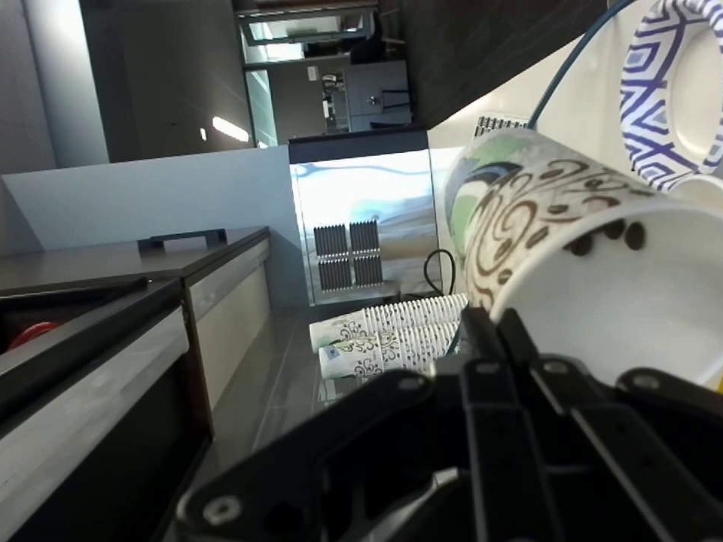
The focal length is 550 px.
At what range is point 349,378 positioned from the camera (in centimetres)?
110.6

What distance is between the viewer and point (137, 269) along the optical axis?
47.61 inches

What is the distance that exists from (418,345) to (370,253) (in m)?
0.94

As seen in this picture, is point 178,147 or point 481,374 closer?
point 481,374

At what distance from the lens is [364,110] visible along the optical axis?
6883 millimetres

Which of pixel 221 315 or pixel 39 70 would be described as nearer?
pixel 221 315

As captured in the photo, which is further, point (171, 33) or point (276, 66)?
point (276, 66)

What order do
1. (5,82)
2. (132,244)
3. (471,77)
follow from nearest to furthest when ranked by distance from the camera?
1. (132,244)
2. (5,82)
3. (471,77)

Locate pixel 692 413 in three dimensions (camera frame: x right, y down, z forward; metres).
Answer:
(0.065, 0.028, 0.106)

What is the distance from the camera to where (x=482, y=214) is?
190 millimetres

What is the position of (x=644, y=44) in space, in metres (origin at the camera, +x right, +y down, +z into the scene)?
(0.243, -0.195, 0.464)

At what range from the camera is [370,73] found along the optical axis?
6801mm

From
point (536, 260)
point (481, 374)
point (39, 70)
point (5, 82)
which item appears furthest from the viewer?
point (39, 70)

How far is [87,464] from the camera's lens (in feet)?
2.28

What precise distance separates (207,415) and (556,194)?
107.0 centimetres

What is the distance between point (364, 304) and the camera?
2034 mm

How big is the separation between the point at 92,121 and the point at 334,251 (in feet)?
7.05

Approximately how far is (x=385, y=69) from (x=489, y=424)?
7158 mm

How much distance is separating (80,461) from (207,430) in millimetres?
501

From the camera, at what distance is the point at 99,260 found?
154.4cm

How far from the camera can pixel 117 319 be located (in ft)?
2.62

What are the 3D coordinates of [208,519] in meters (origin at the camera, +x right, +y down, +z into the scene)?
(-0.023, 0.037, 0.084)

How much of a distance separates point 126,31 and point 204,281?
3282 millimetres
